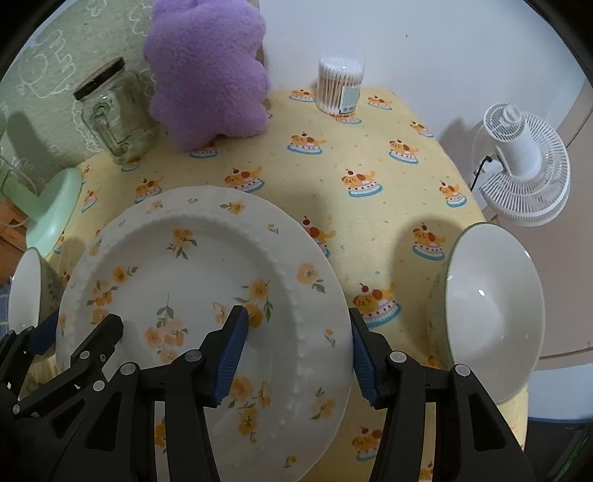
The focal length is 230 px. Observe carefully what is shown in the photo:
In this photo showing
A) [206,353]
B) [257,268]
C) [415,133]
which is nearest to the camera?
[206,353]

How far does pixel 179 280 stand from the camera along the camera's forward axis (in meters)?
0.143

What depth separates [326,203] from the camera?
0.201m

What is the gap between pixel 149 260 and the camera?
14.0 cm

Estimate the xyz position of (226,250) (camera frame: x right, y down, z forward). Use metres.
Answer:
(-0.042, -0.002, 0.136)

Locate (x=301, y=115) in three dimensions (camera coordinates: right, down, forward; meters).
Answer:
(0.008, -0.176, 0.252)

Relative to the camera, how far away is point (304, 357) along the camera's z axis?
0.095 meters

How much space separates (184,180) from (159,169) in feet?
0.157

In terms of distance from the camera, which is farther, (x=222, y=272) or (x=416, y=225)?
(x=416, y=225)

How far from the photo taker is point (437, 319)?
4.22 inches

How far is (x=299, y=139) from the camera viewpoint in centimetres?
23.3

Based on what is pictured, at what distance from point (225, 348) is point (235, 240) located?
0.066 m

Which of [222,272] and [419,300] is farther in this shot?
[419,300]

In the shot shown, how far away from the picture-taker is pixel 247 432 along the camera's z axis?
9.2 cm

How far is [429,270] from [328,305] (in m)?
0.127

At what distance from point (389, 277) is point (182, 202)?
16.7 cm

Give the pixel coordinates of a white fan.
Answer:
(522, 163)

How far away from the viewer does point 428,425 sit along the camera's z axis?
0.417ft
